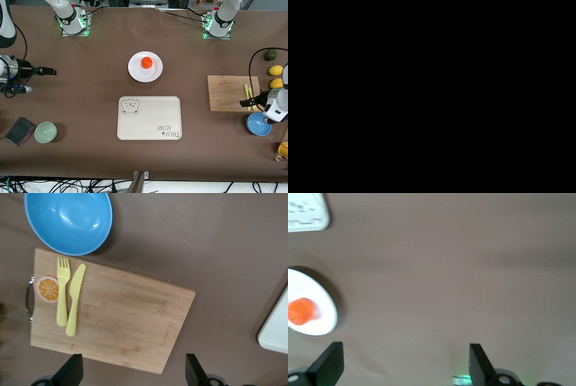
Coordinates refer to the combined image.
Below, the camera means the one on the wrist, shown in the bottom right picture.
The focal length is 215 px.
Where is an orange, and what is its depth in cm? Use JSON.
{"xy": [300, 311], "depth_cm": 57.6}
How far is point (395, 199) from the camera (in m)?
0.43
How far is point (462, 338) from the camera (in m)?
0.56
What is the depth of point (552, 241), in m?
0.40
